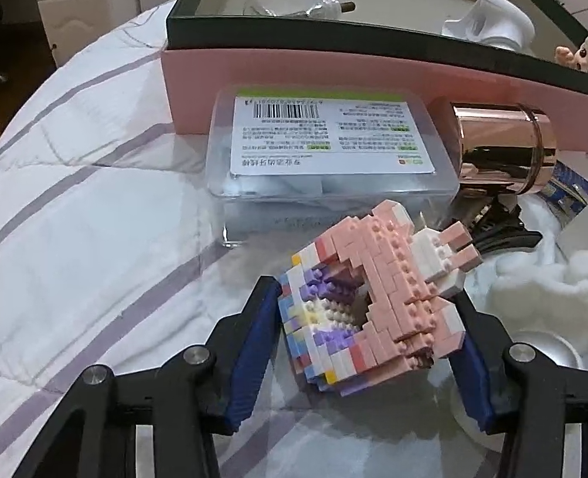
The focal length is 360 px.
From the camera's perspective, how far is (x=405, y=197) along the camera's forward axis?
0.394 ft

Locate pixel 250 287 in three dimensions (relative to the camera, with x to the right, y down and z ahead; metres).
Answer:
(-0.016, 0.017, 0.127)

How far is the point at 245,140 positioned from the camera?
121 mm

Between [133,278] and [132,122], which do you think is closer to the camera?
[133,278]

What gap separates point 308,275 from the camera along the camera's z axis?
11.3cm

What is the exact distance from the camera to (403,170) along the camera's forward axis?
12.0cm

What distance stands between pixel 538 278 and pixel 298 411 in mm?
87

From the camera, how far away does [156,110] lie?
0.543 feet

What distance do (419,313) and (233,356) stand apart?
0.048m

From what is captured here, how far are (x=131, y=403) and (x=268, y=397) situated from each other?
0.048 m

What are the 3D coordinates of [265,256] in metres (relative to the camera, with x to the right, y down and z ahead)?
(-0.011, 0.007, 0.134)

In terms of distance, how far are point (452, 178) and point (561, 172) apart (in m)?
0.092

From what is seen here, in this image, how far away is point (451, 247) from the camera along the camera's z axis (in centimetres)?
9.8

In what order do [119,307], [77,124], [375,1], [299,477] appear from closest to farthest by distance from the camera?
1. [299,477]
2. [119,307]
3. [77,124]
4. [375,1]

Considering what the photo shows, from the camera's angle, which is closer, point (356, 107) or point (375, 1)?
point (356, 107)

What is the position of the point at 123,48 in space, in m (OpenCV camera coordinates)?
(-0.116, -0.116, 0.192)

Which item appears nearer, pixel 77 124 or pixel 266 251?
pixel 266 251

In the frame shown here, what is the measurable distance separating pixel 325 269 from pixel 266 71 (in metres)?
0.081

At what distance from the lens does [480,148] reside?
12.4cm

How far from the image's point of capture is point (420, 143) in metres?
0.126

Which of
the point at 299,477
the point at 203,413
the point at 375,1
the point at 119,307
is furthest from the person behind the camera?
the point at 375,1

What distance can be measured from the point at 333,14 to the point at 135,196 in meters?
0.156

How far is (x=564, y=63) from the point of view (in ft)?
0.529
